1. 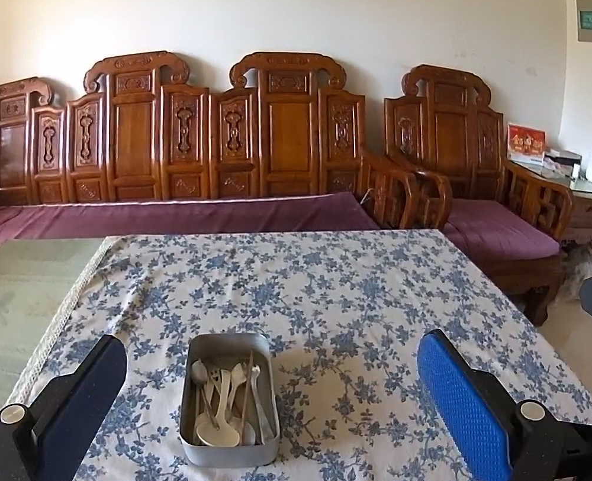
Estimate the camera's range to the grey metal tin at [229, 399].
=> About 19.0 inches
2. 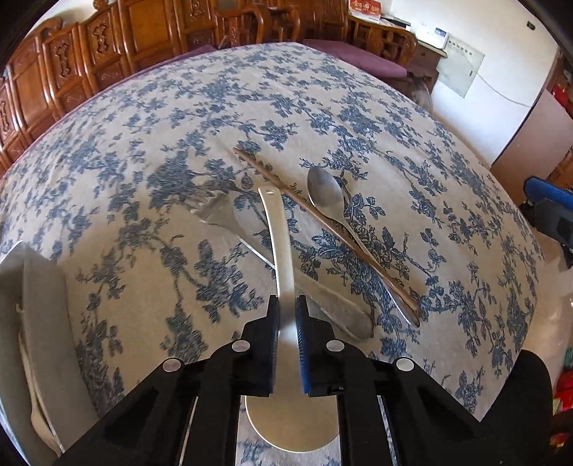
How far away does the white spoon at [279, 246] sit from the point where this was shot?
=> About 5.0 inches
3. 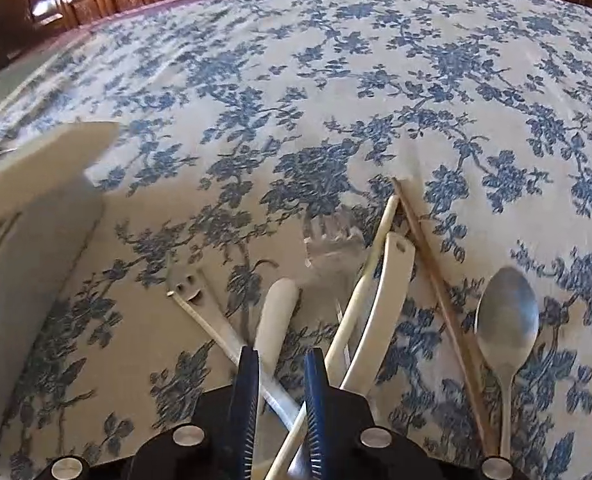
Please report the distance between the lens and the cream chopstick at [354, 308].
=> About 6.0 inches
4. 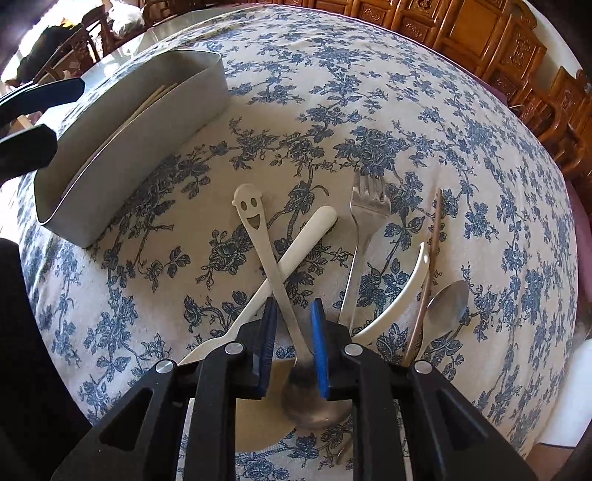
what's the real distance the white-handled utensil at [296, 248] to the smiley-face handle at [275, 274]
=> About 0.8 inches
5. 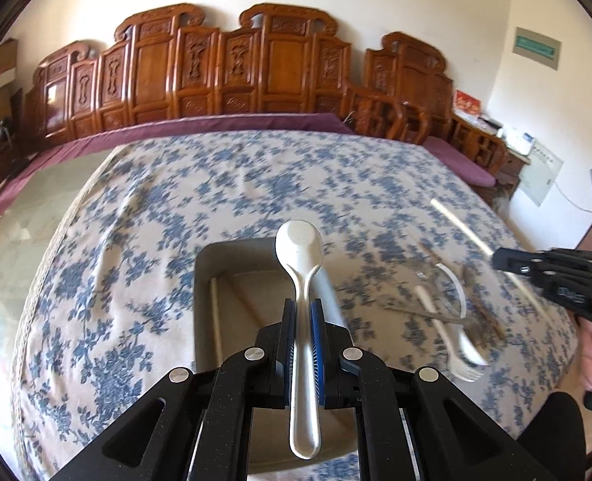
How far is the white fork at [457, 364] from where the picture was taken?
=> About 8.5 inches
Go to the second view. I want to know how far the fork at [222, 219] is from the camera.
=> About 6.5 inches
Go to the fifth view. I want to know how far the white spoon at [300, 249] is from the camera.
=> About 6.2 inches
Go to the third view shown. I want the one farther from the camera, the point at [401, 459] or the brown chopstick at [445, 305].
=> The brown chopstick at [445, 305]
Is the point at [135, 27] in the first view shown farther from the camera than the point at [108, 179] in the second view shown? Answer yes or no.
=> Yes
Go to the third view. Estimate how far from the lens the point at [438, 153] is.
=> About 9.1 inches
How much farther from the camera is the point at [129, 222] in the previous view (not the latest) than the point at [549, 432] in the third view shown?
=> 1.0 inches
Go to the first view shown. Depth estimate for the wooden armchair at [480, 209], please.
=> About 60.7 inches
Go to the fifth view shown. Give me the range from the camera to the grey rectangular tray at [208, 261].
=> About 9.5 inches
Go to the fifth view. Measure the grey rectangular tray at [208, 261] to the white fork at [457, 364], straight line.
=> About 12.1 inches
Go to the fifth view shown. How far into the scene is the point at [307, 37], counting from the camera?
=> About 38.0 inches
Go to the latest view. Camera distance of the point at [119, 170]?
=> About 16.5 inches
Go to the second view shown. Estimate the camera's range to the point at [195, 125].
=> About 9.1 inches
